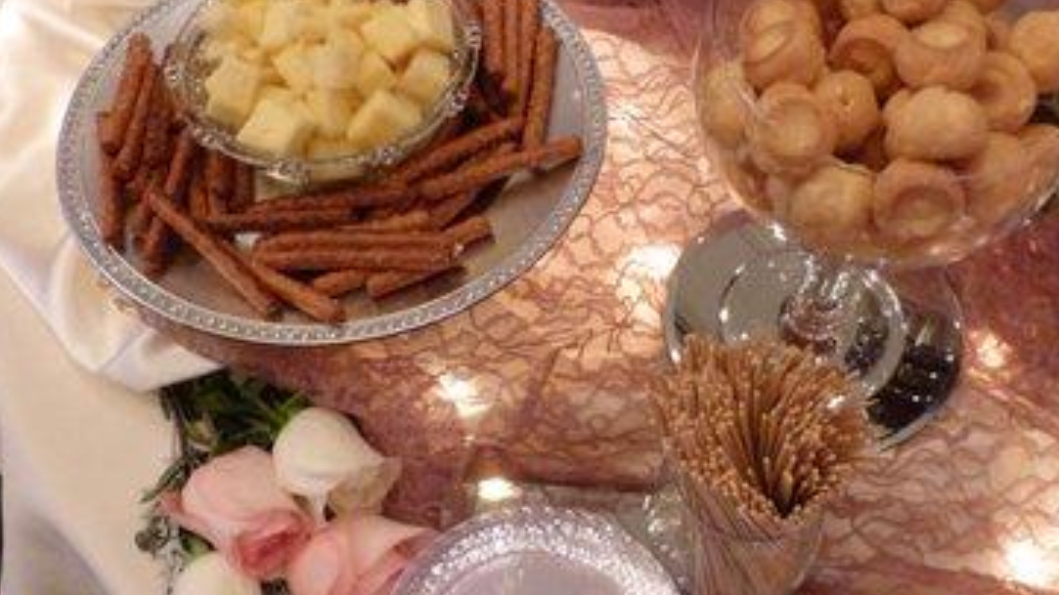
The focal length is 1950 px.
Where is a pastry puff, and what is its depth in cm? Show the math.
Pixel: (831, 203)
Endpoints: (793, 227), (872, 180)
Size in the image = √((872 − 793)² + (227 − 180)²) = 92 px
True size ≈ 4.8 cm
Depth = focal length × true size ÷ size in the image = 1950 × 4.8 ÷ 92 = 101.7 cm
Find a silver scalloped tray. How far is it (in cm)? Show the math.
Pixel: (368, 320)
Endpoints: (63, 197), (602, 162)
Size in the image = √((602 − 63)² + (197 − 162)²) = 540 px
True size ≈ 33.0 cm
Depth = focal length × true size ÷ size in the image = 1950 × 33.0 ÷ 540 = 119.2 cm
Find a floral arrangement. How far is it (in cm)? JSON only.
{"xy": [262, 578], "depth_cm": 106.0}
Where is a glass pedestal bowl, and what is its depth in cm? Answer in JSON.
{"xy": [884, 136], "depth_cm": 105.2}
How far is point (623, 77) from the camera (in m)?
1.328
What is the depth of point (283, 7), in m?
1.203
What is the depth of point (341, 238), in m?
1.163
